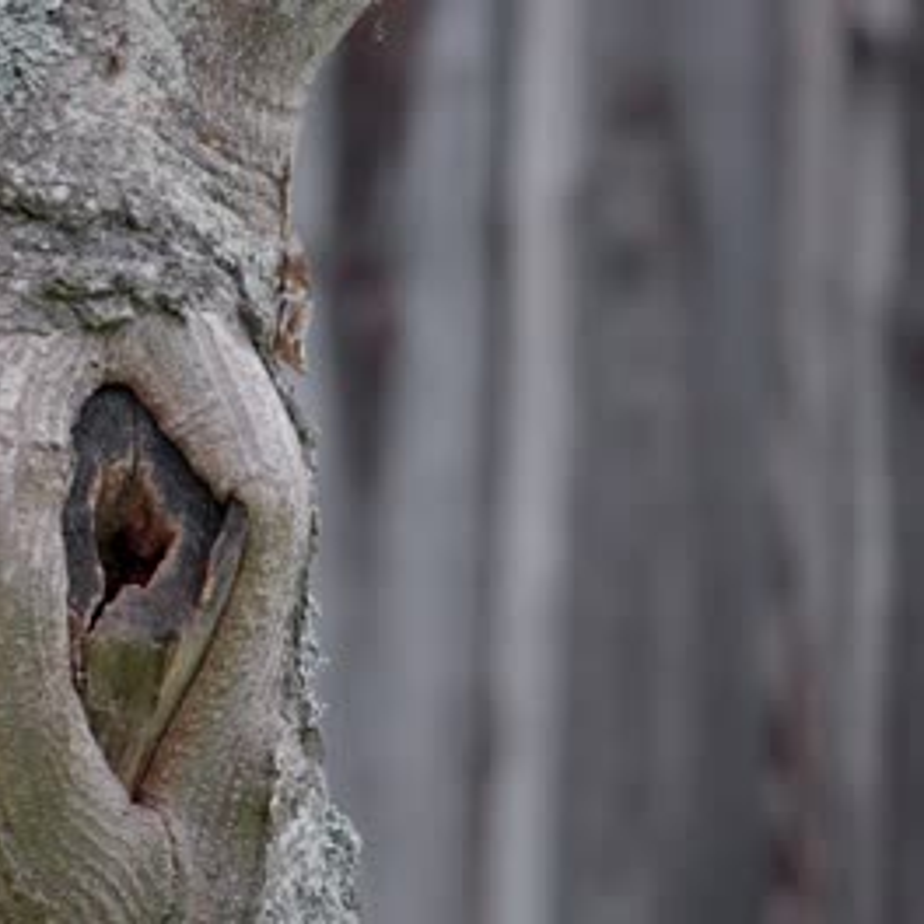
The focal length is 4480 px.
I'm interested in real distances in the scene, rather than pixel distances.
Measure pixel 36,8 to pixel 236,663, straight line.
7 in.
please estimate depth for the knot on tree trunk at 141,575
43 in.
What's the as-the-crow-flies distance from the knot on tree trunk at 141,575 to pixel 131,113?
5 in.
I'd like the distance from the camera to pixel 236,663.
43 in.
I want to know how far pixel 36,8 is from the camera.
44 in.
